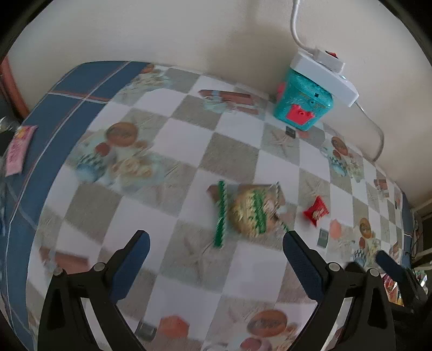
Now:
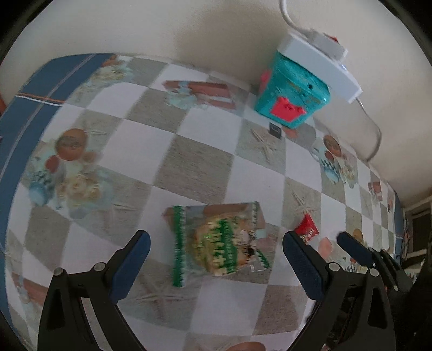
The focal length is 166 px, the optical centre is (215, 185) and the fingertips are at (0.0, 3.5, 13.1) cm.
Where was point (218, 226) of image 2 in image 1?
[251, 195]
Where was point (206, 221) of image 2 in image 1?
[243, 192]
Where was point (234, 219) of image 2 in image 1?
[263, 191]
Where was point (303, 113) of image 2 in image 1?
[312, 117]
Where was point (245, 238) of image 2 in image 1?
[271, 206]
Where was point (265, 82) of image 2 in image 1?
[281, 93]
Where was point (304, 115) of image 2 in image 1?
[313, 118]
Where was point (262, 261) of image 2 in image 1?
[284, 229]
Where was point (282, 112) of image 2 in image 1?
[296, 116]
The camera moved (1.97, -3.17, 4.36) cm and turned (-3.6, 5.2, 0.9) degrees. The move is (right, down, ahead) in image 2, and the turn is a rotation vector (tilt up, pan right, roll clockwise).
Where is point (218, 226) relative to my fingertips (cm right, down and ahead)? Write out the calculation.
Same point in image 1: (251, 195)
Lens distortion: small
Corrected for the turn = (251, 195) rotated by (3.6, -5.2, -0.9) degrees = (236, 184)
Parallax in y = 184 - 226 = -42 px
Pixels from centre = 184 - 185 = -1 px
Depth = (focal length × move down - pixels from centre × move ahead) / parallax = (166 × (-3.17) - (-1) × 4.36) / (-42) = (-526.22 - (-4.36)) / (-42) = -521.86 / (-42) = 12.4 cm
Right of the camera = (x - centre x) × depth / focal length = (218 - 215) × 12.4 / 166 = 0.2 cm
Down from the camera = (y - centre y) × depth / focal length = (226 - 185) × 12.4 / 166 = 3.1 cm
From the fingertips = (right, down, depth) - fingertips = (0.2, 3.1, 12.4) - (0.0, 3.5, 13.1) = (0.2, -0.4, -0.7) cm
Between the fingers? yes
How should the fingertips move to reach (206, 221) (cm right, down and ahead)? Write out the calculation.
Same point in image 1: (243, 192)
Lens distortion: small
Corrected for the turn = (243, 192) rotated by (3.6, -5.2, -0.9) degrees = (228, 181)
Parallax in y = 181 - 221 = -40 px
Pixels from centre = 181 - 185 = -4 px
Depth = (focal length × move down - pixels from centre × move ahead) / parallax = (166 × (-3.17) - (-4) × 4.36) / (-40) = (-526.22 - (-17.44)) / (-40) = -508.78 / (-40) = 12.7 cm
Right of the camera = (x - centre x) × depth / focal length = (206 - 215) × 12.7 / 166 = -0.7 cm
Down from the camera = (y - centre y) × depth / focal length = (221 - 185) × 12.7 / 166 = 2.8 cm
From the fingertips = (right, down, depth) - fingertips = (-0.7, 2.8, 12.7) - (0.0, 3.5, 13.1) = (-0.7, -0.7, -0.4) cm
Between the fingers? yes
